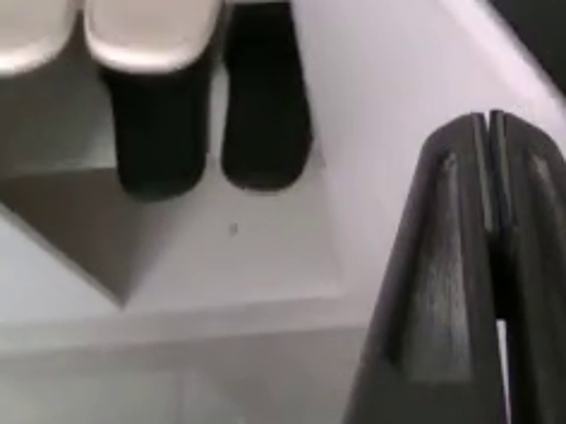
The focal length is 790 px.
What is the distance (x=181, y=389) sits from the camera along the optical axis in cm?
106.0

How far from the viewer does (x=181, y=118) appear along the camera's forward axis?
741 mm

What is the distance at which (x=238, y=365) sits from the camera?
1.052 meters

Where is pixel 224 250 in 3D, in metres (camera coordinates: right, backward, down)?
(-0.064, -0.938, 0.043)

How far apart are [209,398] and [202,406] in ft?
0.041

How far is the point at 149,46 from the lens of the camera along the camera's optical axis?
0.497 meters

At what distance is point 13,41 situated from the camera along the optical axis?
50.6 cm

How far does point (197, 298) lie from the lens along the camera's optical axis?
0.918 m

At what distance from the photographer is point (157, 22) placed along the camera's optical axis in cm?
49.8

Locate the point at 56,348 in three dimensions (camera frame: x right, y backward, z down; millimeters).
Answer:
(-288, -1101, 176)

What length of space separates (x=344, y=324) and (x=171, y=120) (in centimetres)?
41.7

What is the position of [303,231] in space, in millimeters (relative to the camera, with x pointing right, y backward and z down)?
(26, -930, 21)

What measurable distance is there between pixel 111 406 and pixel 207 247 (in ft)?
0.902

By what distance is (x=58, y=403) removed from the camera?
1.084 m

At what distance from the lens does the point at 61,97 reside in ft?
2.559
